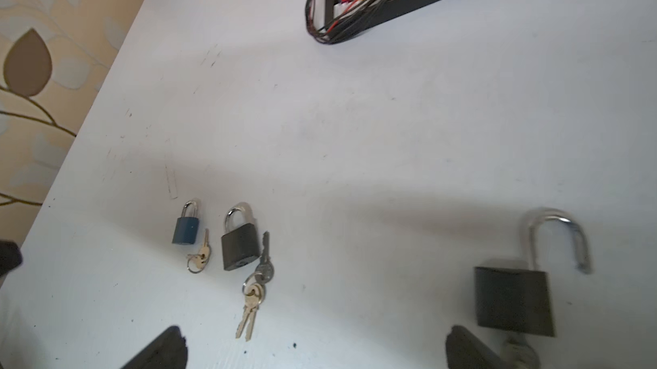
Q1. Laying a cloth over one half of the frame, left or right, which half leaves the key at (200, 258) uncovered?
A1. right

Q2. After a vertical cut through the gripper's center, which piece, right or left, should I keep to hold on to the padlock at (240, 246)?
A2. left

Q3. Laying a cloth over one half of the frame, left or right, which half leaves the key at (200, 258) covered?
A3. left

